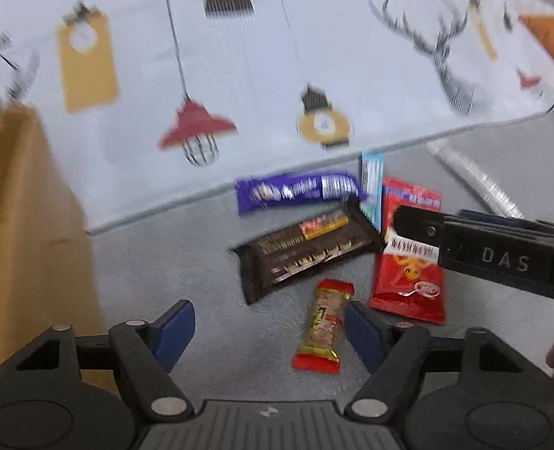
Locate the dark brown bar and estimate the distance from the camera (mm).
(303, 250), 257 mm
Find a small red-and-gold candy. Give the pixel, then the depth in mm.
(322, 333), 221 mm
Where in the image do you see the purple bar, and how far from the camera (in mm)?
(296, 190), 289 mm
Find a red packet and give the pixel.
(408, 273)
